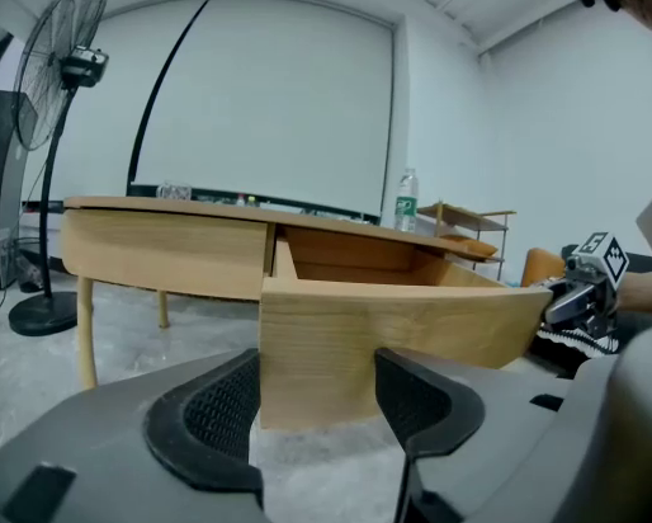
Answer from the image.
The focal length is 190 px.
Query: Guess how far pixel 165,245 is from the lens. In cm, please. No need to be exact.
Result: Estimated at 22 cm.
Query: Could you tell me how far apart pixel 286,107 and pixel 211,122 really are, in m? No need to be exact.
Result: My estimate is 0.49 m.
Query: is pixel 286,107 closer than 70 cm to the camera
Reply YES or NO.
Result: NO.
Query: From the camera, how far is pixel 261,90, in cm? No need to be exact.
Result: Around 96 cm.
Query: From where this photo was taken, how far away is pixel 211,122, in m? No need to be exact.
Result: Around 0.92 m.
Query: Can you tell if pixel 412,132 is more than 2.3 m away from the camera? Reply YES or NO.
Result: NO.
